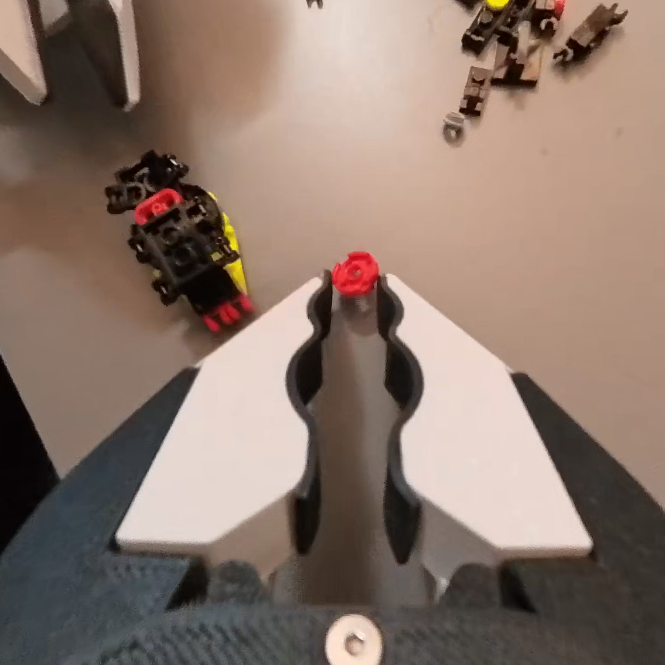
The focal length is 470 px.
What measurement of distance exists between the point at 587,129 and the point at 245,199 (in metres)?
0.123

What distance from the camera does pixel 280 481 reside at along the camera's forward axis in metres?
0.073

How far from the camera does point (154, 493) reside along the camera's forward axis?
72 mm

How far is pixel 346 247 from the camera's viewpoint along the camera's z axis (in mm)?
165

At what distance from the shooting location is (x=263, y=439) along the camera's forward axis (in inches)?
3.15

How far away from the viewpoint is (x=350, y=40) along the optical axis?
0.175 m

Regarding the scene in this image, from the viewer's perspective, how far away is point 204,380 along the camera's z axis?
93 mm

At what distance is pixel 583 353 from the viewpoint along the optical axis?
149 millimetres

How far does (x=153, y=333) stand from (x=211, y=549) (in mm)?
120

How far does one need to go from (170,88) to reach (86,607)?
181 mm

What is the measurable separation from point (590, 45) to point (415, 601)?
7.55 inches

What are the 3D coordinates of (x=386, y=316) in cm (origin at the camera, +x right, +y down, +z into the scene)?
(1.5, -0.5, 12.6)

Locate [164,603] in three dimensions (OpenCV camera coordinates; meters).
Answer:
(-0.020, 0.032, 0.059)

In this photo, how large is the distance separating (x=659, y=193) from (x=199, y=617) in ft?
0.578

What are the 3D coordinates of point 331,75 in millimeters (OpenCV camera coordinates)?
(0, -97, 174)

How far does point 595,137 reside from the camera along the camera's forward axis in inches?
6.17

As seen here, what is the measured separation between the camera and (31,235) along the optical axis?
0.183m
